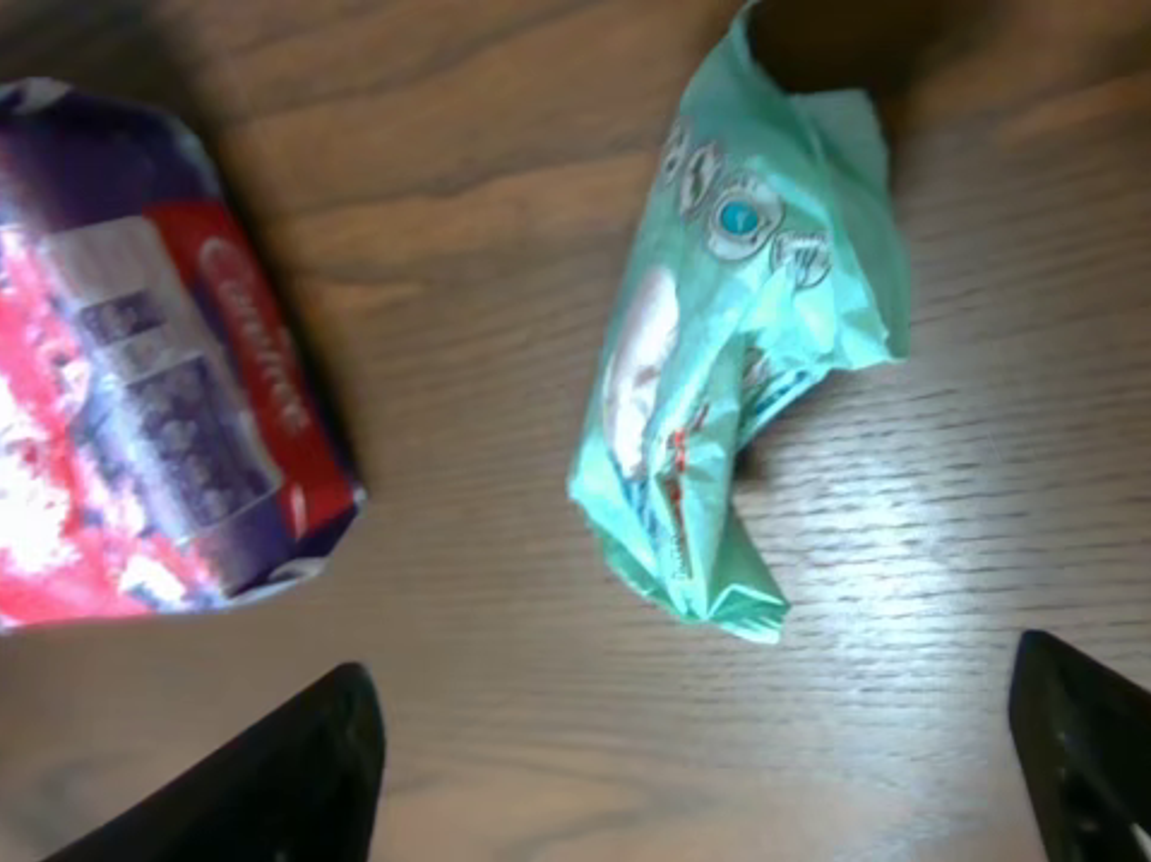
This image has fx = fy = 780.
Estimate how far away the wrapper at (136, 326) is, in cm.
19.4
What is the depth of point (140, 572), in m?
0.191
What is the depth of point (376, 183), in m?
0.188
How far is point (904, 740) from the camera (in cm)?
21.3
